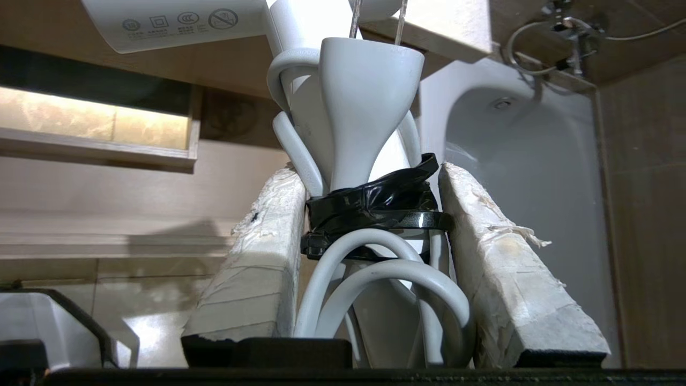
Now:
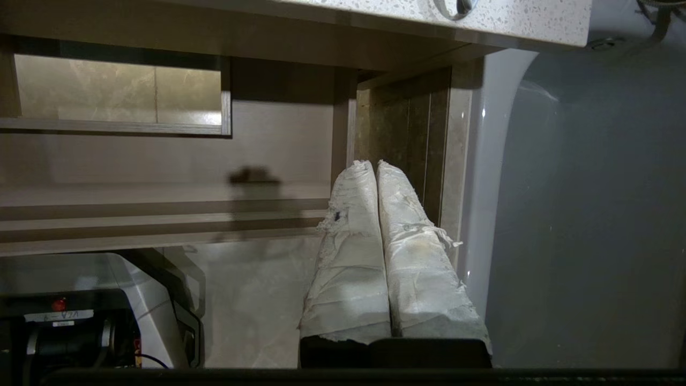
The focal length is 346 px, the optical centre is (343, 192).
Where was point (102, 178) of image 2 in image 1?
[43, 205]
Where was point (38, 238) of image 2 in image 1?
out of view
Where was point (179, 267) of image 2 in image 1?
[111, 331]
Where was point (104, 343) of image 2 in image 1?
out of view
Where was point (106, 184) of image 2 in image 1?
[47, 212]
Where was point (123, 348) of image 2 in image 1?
out of view
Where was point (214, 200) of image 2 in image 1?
[166, 235]
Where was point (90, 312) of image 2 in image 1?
out of view
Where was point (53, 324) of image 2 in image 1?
out of view
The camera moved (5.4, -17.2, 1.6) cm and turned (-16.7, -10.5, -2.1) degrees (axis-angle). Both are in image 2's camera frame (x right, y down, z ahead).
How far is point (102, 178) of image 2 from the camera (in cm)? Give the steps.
In image 1: (43, 205)
Lens distortion: small
Without the rotation = (43, 205) rotated by (16.7, 10.5, 2.1) degrees = (134, 98)
Parallax in y = 98 - 178 = -80 px
Pixels from centre = 98 - 192 = -94 px
Depth = (focal length * move down - pixels from centre * move ahead) / parallax = (346 * (-17.2) - (-94) * 1.6) / (-80) = (-5951.2 - (-150.4)) / (-80) = -5800.8 / (-80) = 72.5 cm
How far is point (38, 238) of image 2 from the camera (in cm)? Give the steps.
In image 1: out of view, so can't triangulate
Depth by eye ~ 58.1 cm
